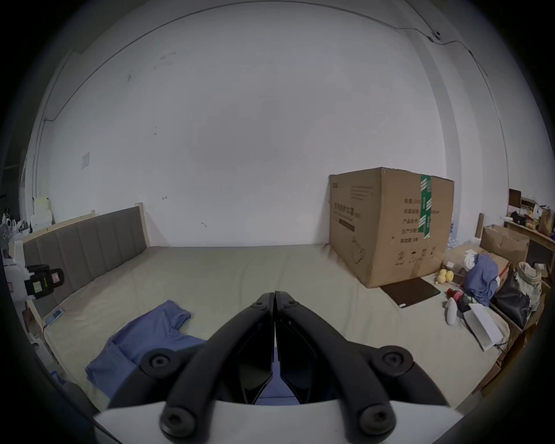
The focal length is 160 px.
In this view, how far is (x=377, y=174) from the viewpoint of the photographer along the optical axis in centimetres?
52.1

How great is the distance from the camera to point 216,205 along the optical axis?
1109mm

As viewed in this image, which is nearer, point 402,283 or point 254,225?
point 402,283

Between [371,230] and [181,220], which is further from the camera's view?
[181,220]

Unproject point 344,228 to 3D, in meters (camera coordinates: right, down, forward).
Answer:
(0.377, 0.033, 0.883)

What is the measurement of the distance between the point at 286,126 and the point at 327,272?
37.30 inches

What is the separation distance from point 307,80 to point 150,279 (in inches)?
63.94

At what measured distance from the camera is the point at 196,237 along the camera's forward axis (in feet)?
3.785

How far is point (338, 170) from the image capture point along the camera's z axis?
1.076 meters

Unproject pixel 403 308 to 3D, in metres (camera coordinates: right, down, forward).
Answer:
(0.457, 0.313, 0.430)

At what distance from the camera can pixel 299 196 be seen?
3.655 feet

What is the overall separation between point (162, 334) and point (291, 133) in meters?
1.247

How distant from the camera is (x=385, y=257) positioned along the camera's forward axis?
56.5cm

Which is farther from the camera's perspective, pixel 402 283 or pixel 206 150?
pixel 206 150

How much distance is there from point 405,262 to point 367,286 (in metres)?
0.209

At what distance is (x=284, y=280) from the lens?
27.84 inches

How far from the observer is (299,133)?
1013mm

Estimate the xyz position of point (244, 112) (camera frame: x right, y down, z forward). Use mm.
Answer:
(-230, -766, 969)

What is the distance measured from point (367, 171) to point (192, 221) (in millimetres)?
1157

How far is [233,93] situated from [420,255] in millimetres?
1511

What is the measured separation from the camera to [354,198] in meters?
0.736
